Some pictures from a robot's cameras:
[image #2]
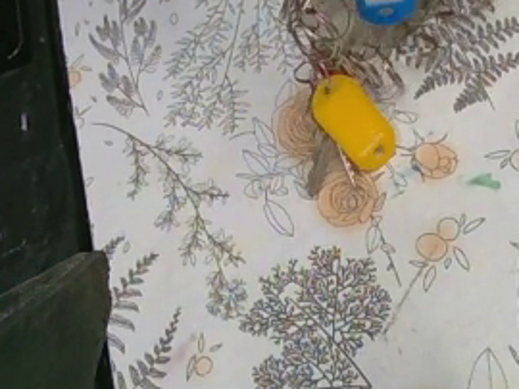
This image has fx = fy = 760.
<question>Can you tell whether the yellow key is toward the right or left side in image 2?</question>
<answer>Right</answer>
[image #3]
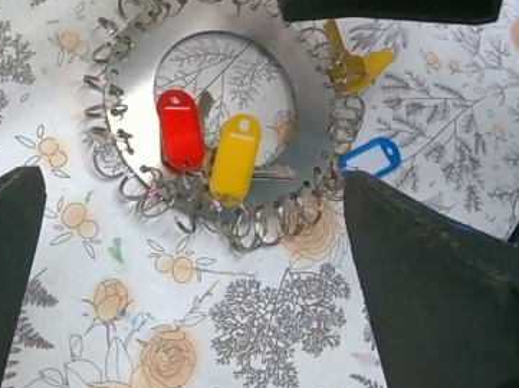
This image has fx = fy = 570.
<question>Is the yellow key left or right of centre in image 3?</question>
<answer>Right</answer>
